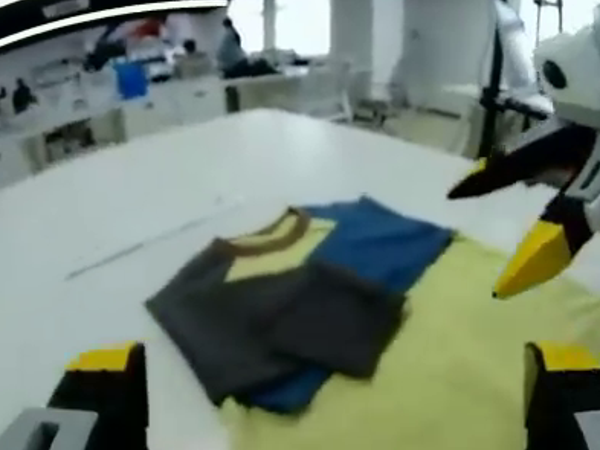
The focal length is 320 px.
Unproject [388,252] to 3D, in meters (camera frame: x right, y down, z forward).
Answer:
(0.099, 0.031, 0.354)

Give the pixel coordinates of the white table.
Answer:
(32,281)

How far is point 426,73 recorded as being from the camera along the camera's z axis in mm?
4097

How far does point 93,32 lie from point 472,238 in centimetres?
667.0

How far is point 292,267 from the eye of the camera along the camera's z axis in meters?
0.343

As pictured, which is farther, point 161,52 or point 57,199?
point 161,52

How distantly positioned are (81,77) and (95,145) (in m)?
2.345

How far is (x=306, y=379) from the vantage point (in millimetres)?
223

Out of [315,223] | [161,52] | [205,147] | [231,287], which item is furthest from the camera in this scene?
[161,52]

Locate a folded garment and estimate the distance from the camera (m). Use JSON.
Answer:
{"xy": [292, 287], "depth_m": 0.314}

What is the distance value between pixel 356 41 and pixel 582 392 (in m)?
4.549

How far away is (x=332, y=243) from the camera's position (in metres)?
0.378

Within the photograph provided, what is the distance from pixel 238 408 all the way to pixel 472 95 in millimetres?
2166

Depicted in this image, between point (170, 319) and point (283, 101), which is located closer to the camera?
point (170, 319)

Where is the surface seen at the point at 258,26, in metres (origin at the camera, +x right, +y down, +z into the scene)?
(-0.857, -3.680, 5.241)

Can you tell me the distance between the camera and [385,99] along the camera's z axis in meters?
3.335

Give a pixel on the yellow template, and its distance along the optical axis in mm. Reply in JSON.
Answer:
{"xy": [443, 432], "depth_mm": 175}

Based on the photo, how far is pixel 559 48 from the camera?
0.125m

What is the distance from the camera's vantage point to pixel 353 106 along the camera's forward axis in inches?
130.96

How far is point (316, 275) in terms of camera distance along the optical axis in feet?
1.078
